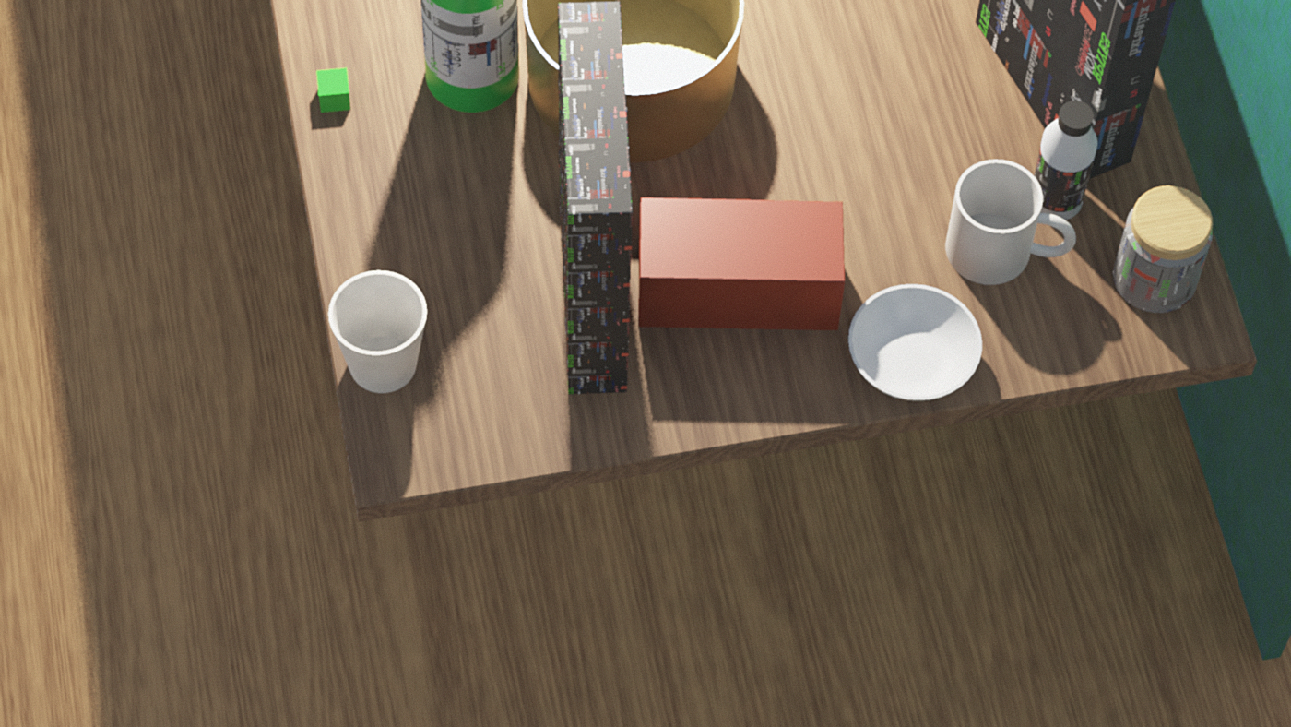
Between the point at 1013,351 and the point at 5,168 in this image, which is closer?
the point at 1013,351

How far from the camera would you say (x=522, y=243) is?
9.482ft

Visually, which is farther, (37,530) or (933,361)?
(37,530)

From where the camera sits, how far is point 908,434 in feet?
11.73

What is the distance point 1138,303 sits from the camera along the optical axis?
9.367ft

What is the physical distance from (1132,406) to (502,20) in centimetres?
106.9

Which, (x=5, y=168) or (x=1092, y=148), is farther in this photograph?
(x=5, y=168)

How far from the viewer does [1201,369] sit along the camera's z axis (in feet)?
9.32

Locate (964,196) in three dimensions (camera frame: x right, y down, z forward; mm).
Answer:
(287, -150, 2867)

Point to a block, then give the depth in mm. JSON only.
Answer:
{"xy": [333, 89], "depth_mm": 2936}

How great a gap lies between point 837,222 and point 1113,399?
2.921 feet

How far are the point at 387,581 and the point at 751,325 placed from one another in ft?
2.56

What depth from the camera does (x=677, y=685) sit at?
341.8cm

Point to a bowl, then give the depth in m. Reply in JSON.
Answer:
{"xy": [915, 342], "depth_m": 2.842}

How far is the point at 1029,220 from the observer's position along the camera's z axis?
9.215 ft

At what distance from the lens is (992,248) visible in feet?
9.27

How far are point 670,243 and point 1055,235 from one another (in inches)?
14.56

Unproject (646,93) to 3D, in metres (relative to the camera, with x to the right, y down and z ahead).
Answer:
(0.001, -0.240, 2.835)

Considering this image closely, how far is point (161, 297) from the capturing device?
3.65 meters
